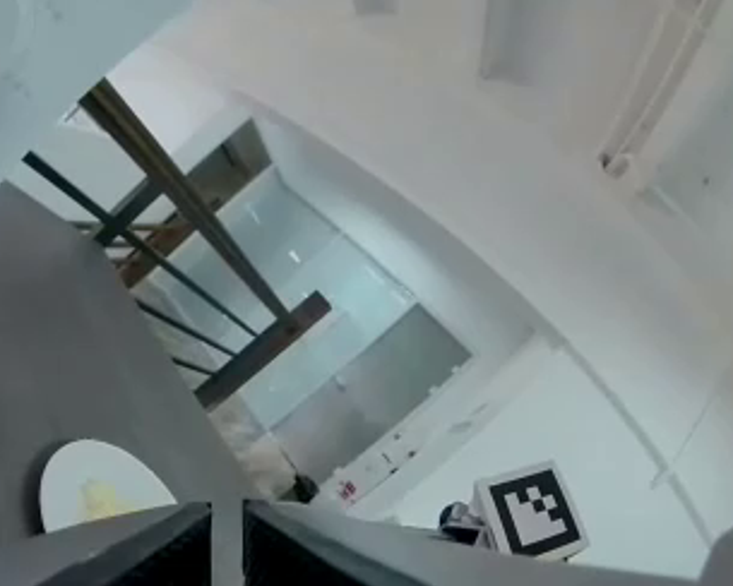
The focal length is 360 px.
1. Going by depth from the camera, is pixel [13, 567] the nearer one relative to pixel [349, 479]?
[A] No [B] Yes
B
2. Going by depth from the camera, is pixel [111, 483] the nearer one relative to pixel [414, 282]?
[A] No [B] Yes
B
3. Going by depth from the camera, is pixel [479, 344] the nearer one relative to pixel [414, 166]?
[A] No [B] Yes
A
